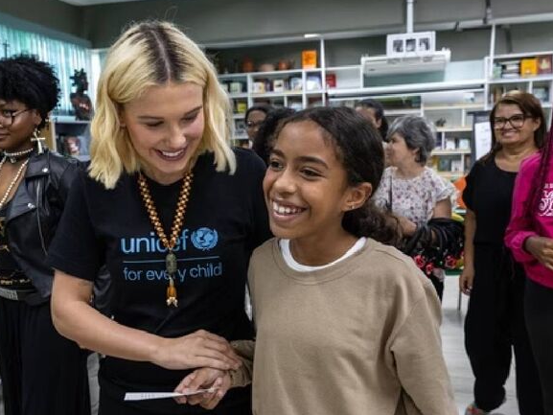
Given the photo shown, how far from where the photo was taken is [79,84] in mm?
6402

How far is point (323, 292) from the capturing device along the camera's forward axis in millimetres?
1010

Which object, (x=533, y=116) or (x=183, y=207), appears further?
(x=533, y=116)

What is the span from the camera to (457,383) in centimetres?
317

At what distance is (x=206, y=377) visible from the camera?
0.97 metres

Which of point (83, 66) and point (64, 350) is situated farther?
point (83, 66)

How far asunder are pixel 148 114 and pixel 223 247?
30cm

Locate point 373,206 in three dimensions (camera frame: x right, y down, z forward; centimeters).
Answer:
(21, 0, 114)

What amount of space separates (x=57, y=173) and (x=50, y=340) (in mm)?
585

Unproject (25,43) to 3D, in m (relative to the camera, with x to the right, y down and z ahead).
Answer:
(-3.06, -2.00, 6.35)

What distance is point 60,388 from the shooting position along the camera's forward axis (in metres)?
1.76

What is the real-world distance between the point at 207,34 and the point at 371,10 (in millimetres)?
2374

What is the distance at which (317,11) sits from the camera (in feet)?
23.9

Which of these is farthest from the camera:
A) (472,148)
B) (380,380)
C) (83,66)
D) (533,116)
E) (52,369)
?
(83,66)

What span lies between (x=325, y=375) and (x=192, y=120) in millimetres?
552

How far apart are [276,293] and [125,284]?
0.30 meters

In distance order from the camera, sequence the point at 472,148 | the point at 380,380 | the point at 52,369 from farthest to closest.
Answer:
1. the point at 472,148
2. the point at 52,369
3. the point at 380,380

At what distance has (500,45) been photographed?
7959mm

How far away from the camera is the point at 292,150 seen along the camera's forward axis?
3.30 feet

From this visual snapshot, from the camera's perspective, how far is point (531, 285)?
189 cm

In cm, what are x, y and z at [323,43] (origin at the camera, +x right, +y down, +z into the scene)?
(73, -254, 806)

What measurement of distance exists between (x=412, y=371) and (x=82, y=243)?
0.68m

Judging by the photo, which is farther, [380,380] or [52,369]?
[52,369]
